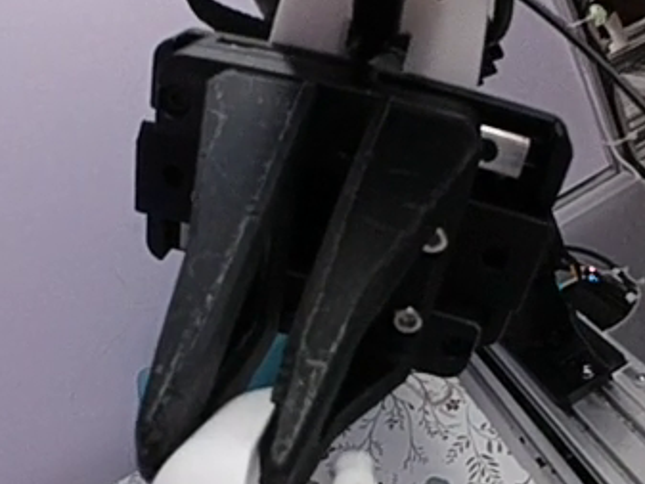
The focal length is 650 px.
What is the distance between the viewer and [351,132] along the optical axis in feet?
0.44

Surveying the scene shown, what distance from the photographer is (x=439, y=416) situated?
0.56 m

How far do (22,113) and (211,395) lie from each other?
2.105 feet

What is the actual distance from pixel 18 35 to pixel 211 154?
614 millimetres

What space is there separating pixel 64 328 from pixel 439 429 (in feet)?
1.45

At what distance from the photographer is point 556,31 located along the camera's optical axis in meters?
0.71

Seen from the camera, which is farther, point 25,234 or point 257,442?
point 25,234

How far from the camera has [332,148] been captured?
0.447 ft

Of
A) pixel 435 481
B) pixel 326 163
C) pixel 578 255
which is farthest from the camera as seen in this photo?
pixel 578 255

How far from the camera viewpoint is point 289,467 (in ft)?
0.28

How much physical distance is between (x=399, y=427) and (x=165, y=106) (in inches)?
18.90

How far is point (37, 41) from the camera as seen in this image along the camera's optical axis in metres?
0.62

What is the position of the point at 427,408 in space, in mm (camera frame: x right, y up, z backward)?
(95, -151, -573)

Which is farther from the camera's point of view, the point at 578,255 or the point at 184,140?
the point at 578,255

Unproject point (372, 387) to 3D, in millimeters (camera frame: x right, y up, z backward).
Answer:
(11, -31, -136)

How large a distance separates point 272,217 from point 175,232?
6.6cm

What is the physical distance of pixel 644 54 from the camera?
107.3 cm

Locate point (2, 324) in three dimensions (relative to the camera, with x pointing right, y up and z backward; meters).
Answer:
(-0.375, -0.089, -0.698)

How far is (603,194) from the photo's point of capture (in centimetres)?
73.4

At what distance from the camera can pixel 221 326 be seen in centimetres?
9.6

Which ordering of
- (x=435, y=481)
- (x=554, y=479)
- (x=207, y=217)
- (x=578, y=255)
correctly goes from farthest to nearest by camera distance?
(x=578, y=255)
(x=435, y=481)
(x=554, y=479)
(x=207, y=217)

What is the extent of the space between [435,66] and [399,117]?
0.03m
